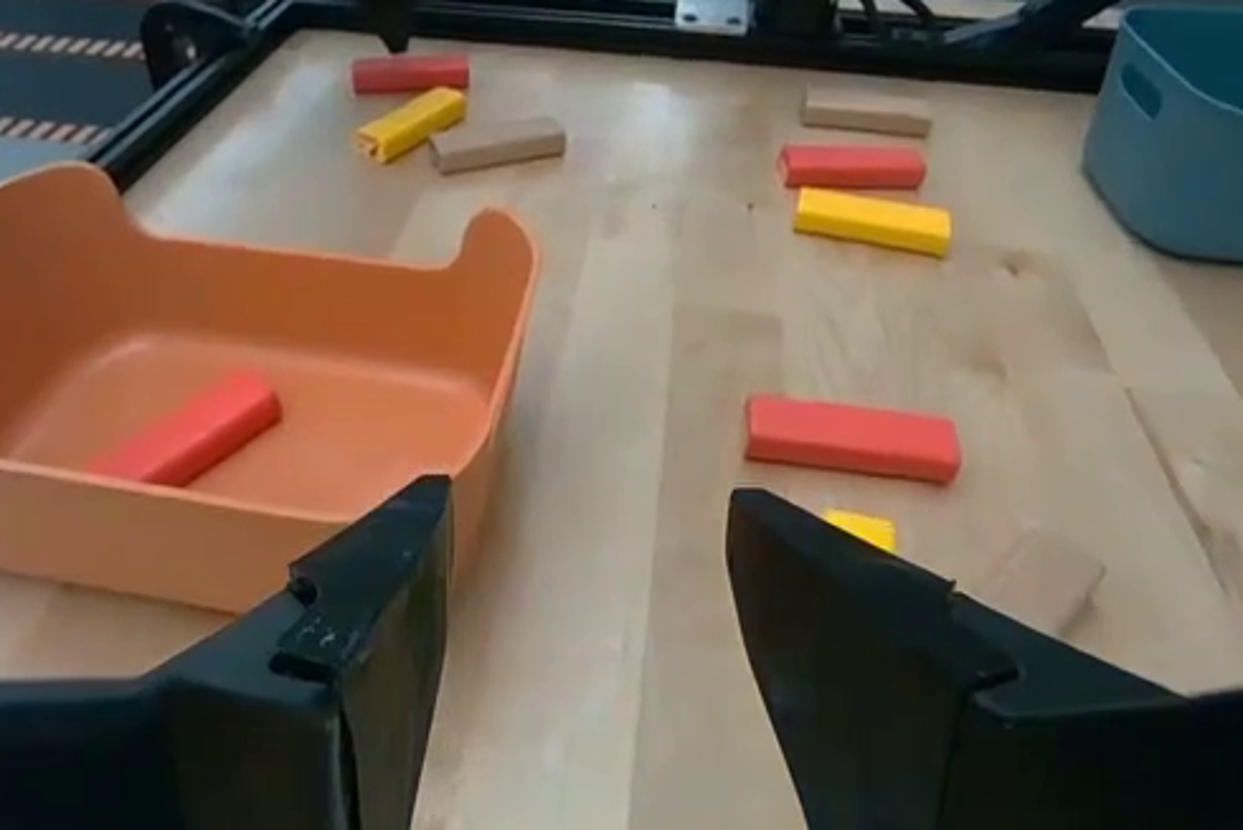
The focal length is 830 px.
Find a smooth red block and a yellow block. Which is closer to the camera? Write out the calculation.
Smooth red block: pixel (871, 440), depth ≈ 30.1 cm
Yellow block: pixel (899, 224), depth ≈ 40.5 cm
Comparison: 30.1 < 40.5
Answer: smooth red block
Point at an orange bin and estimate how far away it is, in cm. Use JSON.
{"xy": [110, 318], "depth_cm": 34.0}
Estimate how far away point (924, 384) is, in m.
0.341
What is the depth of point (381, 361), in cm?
33.5
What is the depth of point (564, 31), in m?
0.588
